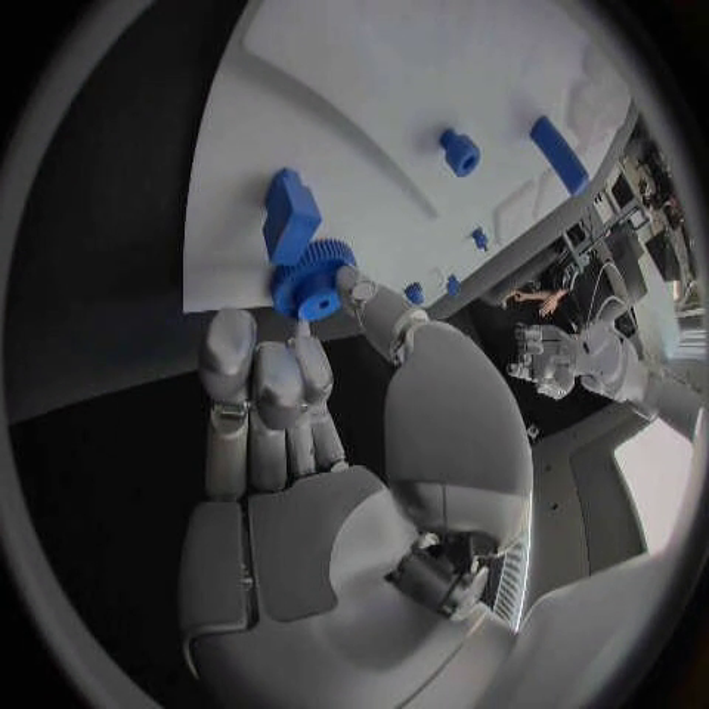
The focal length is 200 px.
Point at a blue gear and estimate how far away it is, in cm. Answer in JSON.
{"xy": [306, 288], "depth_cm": 11.7}
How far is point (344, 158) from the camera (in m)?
0.071
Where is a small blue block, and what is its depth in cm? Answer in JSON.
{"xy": [294, 217], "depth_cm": 5.8}
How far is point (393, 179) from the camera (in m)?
0.090
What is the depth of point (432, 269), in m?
0.223
